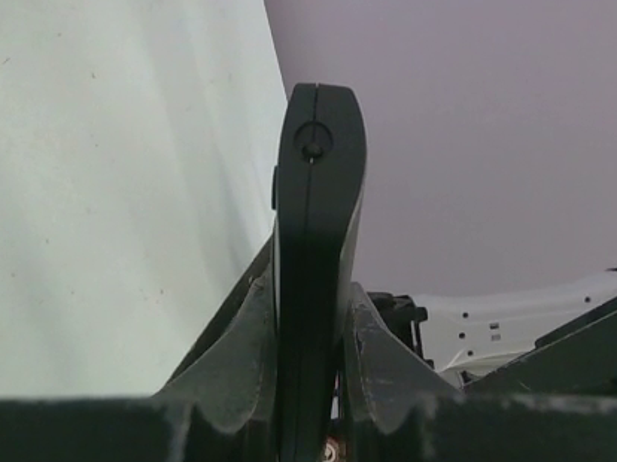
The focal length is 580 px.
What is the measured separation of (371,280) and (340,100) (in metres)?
0.794

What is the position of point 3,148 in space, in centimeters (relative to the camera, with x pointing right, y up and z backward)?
(-15.2, 4.1, -29.0)

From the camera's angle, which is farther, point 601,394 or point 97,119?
point 97,119

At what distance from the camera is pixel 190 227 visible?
18.26 inches

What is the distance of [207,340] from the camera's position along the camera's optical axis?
0.470m

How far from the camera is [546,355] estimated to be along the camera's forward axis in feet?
0.588

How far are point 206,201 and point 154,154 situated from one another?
8.1cm

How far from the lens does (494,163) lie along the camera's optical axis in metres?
0.765

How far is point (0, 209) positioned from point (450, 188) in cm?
61.7

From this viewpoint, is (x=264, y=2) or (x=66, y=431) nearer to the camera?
(x=66, y=431)

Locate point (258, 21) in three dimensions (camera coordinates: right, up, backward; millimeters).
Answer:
(-58, 242, -663)

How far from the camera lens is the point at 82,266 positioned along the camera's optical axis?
1.113 feet

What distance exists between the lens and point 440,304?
517mm

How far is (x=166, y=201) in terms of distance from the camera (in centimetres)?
43.3

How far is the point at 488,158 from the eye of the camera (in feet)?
2.506

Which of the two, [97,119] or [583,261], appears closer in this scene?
[97,119]

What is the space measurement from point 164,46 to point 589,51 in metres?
0.508

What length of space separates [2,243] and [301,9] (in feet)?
1.849

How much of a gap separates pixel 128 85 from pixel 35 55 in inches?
3.42

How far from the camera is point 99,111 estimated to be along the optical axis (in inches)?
14.46

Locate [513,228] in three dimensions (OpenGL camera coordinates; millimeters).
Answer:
(282, 3, -794)

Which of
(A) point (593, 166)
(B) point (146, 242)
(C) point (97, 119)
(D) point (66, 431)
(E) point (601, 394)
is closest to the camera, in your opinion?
(D) point (66, 431)

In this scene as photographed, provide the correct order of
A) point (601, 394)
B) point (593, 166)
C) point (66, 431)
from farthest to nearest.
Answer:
point (593, 166) → point (601, 394) → point (66, 431)
